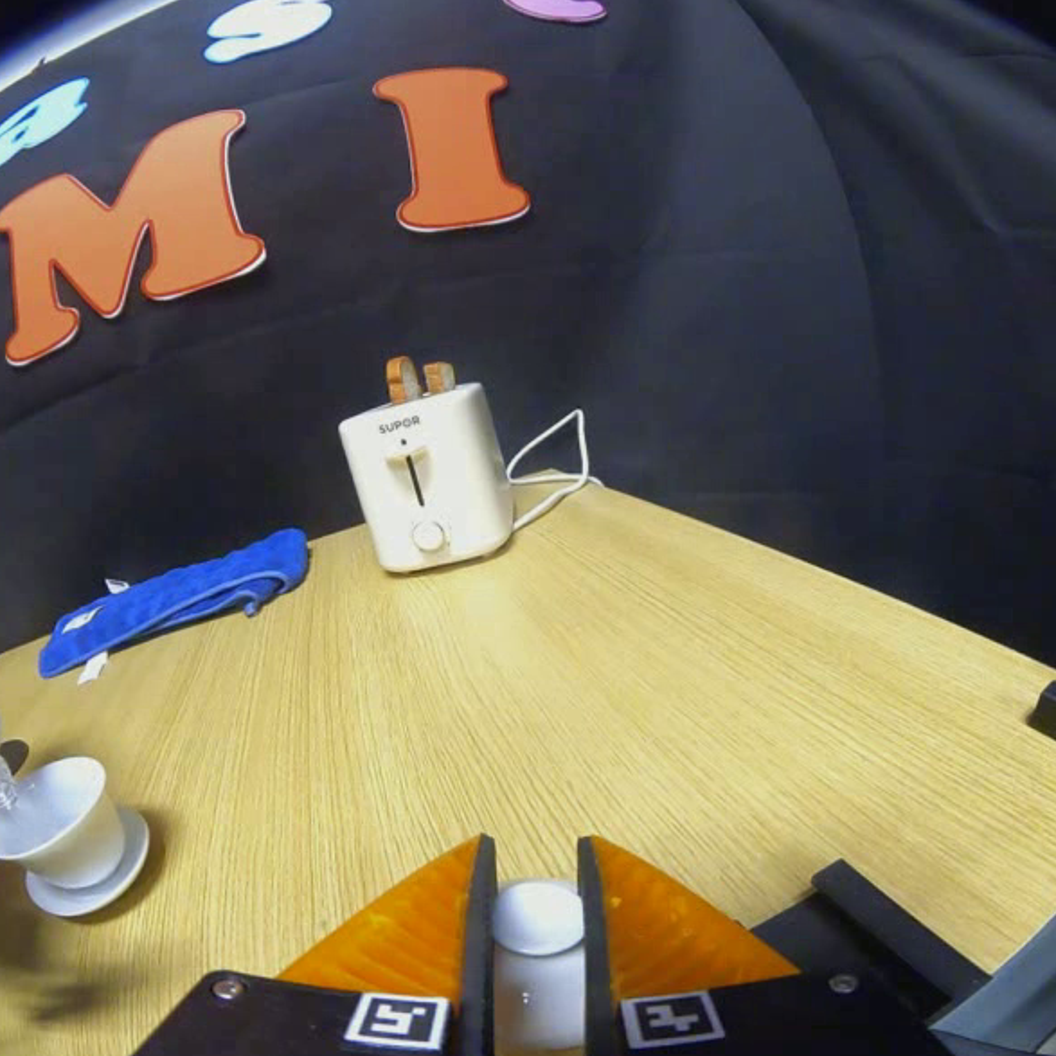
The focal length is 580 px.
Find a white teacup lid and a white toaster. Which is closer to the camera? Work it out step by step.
White teacup lid: pixel (536, 920), depth ≈ 10.7 cm
White toaster: pixel (425, 477), depth ≈ 51.8 cm
Depths: 10.7 < 51.8
Answer: white teacup lid
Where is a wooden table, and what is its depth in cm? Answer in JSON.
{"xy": [668, 688], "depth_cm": 27.4}
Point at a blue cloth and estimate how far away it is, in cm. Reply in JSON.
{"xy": [177, 596], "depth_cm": 58.1}
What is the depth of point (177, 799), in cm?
25.6
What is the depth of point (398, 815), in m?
0.224
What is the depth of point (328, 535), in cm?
79.8
